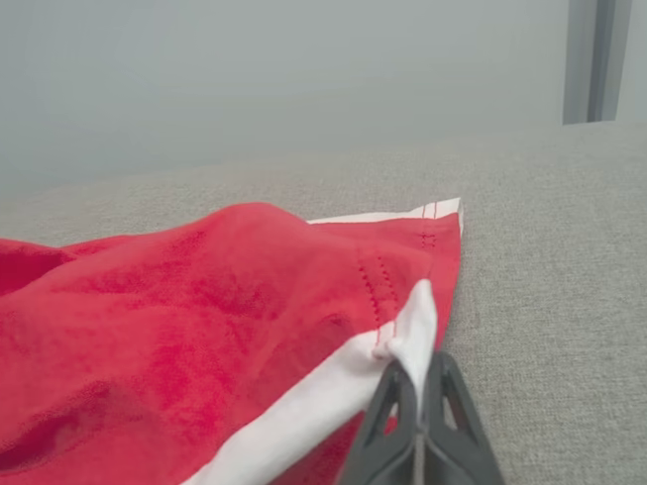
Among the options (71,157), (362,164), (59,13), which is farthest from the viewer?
(71,157)

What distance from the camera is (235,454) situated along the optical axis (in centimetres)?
12.6

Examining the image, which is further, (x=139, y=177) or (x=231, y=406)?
(x=139, y=177)

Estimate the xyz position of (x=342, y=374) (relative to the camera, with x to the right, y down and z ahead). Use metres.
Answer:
(0.004, 0.031, 0.113)

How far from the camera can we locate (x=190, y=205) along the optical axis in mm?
333

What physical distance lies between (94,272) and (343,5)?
1.612ft

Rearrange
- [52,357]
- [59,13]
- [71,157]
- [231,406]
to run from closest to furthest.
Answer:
[231,406]
[52,357]
[59,13]
[71,157]

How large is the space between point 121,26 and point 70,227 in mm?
398

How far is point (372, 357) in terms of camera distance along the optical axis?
0.106 m

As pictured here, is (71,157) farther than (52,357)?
Yes

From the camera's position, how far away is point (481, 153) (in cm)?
31.8

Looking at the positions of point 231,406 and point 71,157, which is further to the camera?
point 71,157

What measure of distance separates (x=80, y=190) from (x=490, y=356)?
0.347m

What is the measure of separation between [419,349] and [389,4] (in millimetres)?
565

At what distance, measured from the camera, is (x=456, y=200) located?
25.6 centimetres

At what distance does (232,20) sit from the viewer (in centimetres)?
62.6

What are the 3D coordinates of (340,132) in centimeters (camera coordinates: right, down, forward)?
(2.5, -14.0, 67.1)

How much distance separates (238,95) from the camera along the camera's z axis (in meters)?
0.673

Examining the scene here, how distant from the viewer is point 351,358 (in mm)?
112

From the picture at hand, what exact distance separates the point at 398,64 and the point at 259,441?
1.848 feet

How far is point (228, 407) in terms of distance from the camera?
0.152 meters

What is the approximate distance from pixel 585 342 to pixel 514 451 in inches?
2.07

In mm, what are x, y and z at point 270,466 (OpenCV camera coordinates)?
(-14, 56, 119)
